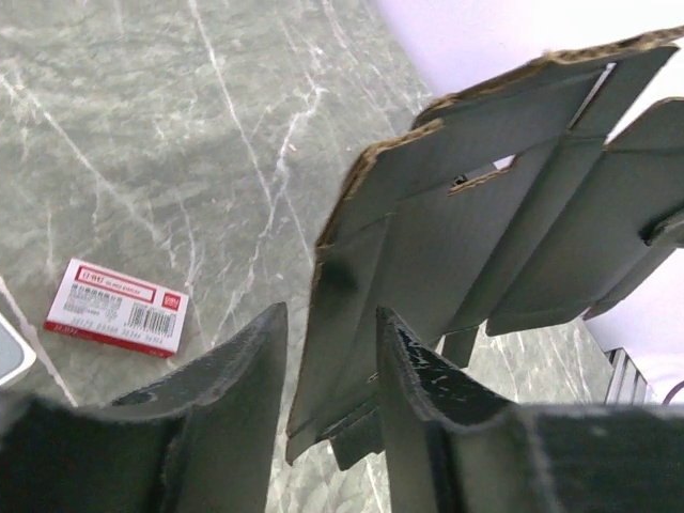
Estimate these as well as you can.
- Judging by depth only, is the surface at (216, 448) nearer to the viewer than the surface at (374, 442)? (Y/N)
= Y.
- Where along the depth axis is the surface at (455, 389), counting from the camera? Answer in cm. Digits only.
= 8.1
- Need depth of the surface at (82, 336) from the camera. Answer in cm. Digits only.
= 25.2
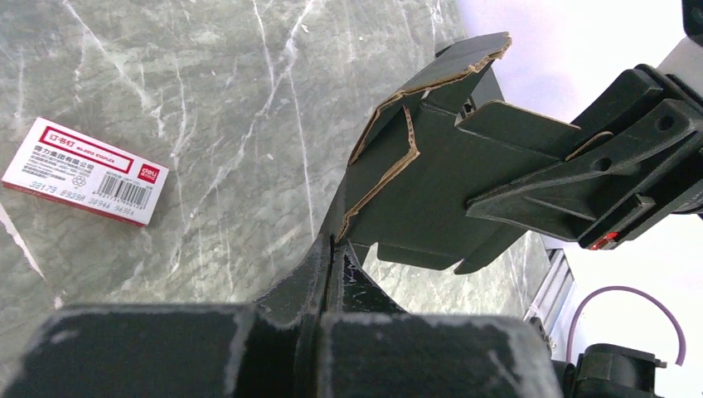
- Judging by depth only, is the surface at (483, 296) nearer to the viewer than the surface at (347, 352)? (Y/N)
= N.
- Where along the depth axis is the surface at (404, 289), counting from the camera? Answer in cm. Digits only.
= 36.9
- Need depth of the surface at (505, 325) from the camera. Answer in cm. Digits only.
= 3.3
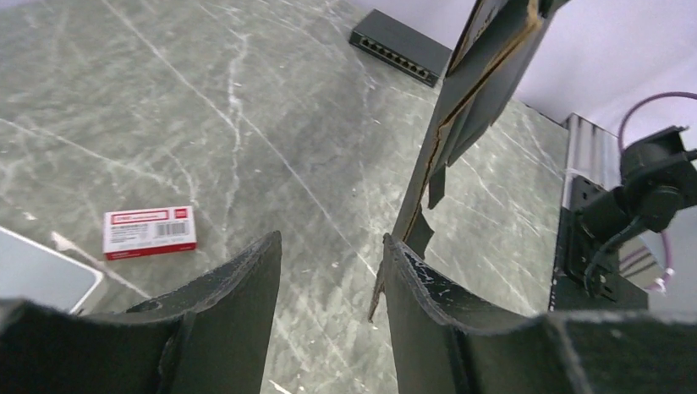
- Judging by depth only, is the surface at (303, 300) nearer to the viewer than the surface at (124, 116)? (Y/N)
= Y.
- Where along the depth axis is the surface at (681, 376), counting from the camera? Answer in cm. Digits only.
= 3.1
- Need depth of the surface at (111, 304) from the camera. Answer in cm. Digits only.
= 27.6
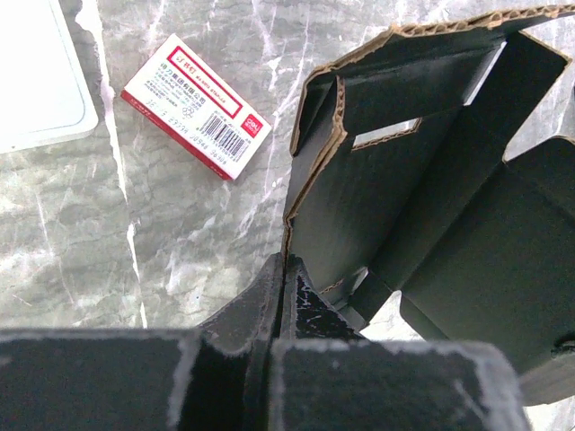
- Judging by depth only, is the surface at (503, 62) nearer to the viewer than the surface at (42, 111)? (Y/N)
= Y.
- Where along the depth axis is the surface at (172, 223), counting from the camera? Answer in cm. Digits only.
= 20.8
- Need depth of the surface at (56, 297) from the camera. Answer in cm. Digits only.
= 18.3
